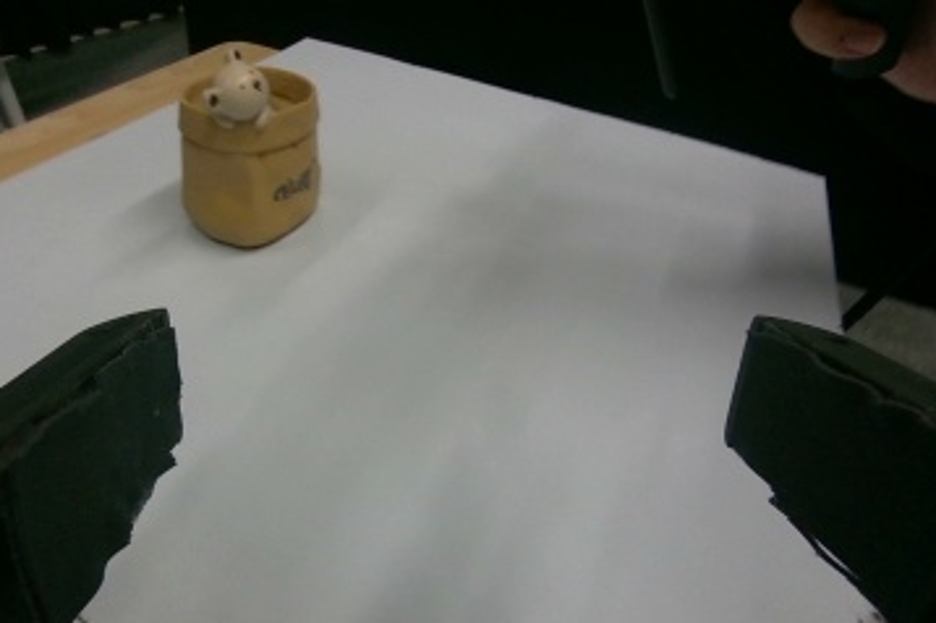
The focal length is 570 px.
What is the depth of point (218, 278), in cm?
31.3
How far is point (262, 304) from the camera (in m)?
0.300
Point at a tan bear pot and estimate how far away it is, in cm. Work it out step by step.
Location: (247, 163)
Edges: (183, 161), (318, 156)
Size in the image = sqrt((318 - 183)**2 + (161 - 156)**2) = 135 px
Real size ~ 7.6 cm
Distance from the camera = focal length * real size / size in the image = 570 * 7.6 / 135 = 32.1 cm
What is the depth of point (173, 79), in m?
0.548
